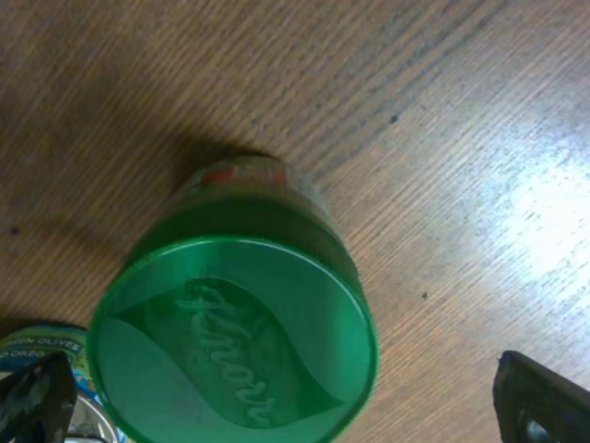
What is the remaining forward travel for the fingers to reach the can at (19, 349)?
[A] 8 inches
[B] 4 inches
[C] 2 inches
[D] 15 inches
C
quick check: the container at (234, 343) left or right of the tool tip
[A] right
[B] left
B
How big is the sideways gap from the hand to the can at (19, 349), and which way?
[A] 4 inches left
[B] 4 inches right
A
